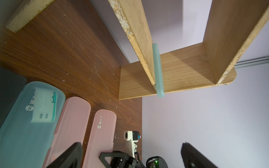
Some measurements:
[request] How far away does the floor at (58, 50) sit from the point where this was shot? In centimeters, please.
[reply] 26 cm
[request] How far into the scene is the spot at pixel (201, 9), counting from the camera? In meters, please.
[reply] 0.43 m
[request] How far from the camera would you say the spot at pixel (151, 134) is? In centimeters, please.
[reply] 76 cm
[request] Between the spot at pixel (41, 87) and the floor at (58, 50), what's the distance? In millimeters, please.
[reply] 112 mm
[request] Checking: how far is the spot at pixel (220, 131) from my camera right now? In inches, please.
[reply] 24 in
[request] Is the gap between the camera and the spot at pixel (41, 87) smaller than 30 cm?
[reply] yes
